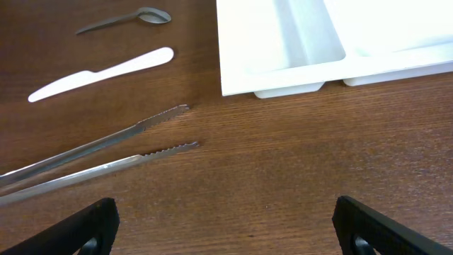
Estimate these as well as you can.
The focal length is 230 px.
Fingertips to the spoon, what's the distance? around 27.6cm
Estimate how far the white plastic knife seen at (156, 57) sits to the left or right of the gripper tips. left: 7.9cm
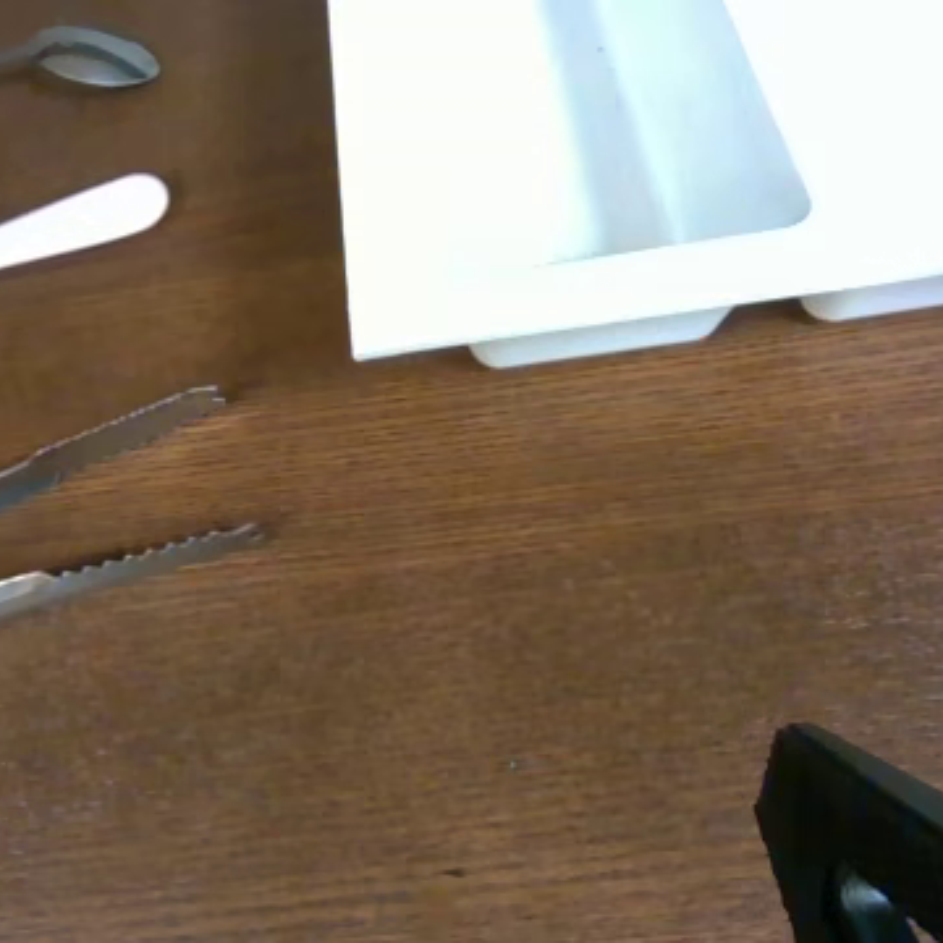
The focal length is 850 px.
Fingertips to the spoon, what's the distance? around 27.9cm
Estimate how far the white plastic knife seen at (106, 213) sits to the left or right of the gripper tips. left: 7.9cm
